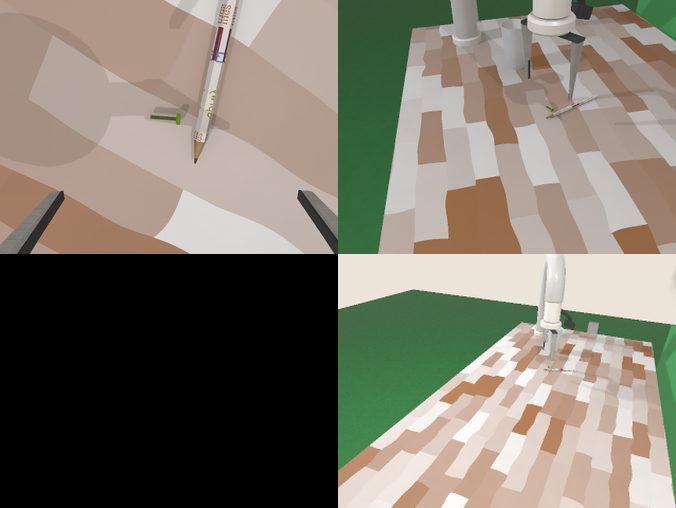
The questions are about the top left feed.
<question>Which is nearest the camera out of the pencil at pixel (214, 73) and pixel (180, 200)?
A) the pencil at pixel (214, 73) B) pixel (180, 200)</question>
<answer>A)</answer>
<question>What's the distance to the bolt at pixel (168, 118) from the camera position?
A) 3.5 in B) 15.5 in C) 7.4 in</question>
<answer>C)</answer>
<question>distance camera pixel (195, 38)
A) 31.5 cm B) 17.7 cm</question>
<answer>B)</answer>
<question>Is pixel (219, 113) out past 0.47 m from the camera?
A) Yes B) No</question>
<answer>B)</answer>
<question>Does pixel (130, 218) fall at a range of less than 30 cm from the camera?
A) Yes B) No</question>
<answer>A)</answer>
